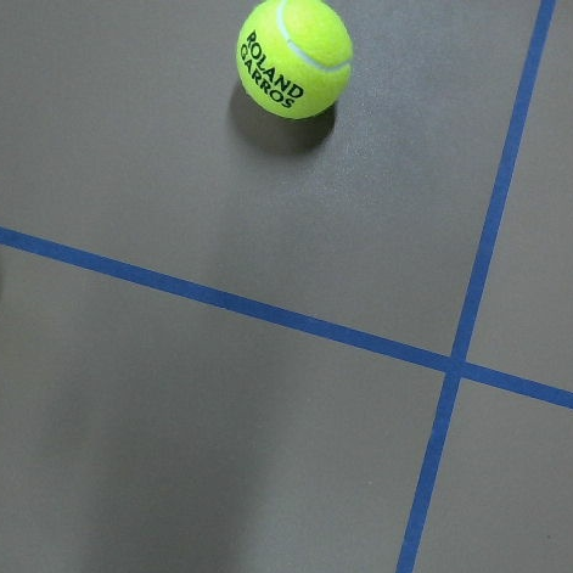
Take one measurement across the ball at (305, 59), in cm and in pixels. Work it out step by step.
True span ≈ 6.5 cm
Edges: (236, 59), (350, 59)
Span in the image = 350 - 236 = 114 px
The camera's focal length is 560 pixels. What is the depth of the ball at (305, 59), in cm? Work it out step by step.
Depth = focal length * true span / span in the image = 560 * 6.5 / 114 = 31.9 cm
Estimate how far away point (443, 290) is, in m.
0.359
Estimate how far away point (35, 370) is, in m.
0.337
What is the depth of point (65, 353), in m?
0.339
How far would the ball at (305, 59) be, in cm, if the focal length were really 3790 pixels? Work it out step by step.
Depth = focal length * true span / span in the image = 3790 * 6.5 / 114 = 216.1 cm
